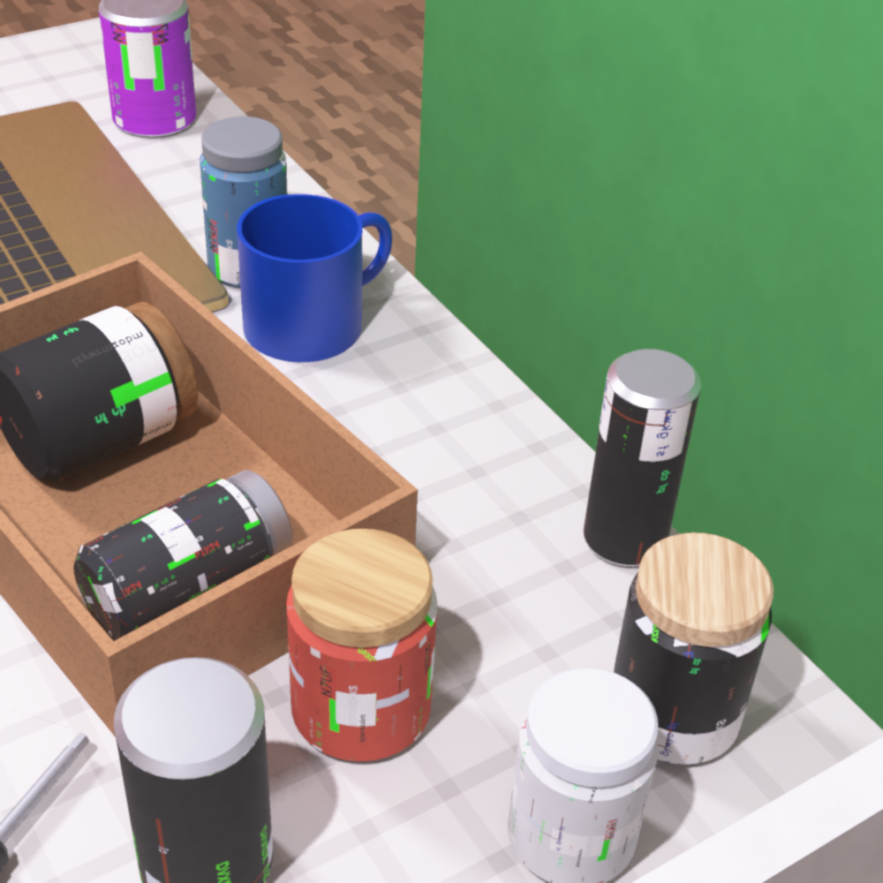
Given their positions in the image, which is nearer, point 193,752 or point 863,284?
point 193,752

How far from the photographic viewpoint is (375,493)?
832 mm

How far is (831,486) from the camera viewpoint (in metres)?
1.297

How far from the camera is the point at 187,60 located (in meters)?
1.211

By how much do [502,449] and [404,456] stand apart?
0.066 meters

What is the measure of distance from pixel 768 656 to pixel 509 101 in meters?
0.884

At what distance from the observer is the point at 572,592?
0.853m

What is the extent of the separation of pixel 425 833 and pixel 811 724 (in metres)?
0.228

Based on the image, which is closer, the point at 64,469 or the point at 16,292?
the point at 64,469

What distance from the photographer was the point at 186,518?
79.4 cm

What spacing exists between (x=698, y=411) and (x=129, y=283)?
66.9cm

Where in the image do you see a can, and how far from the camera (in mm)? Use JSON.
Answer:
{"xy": [196, 773], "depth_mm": 603}

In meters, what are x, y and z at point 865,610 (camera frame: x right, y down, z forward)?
(0.394, 0.157, 1.313)

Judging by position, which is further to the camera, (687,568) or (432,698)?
(432,698)

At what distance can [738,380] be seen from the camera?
1.362 metres

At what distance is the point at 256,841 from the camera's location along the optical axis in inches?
26.07

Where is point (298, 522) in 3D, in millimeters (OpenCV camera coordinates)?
(-90, 50, 883)

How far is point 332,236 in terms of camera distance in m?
1.031
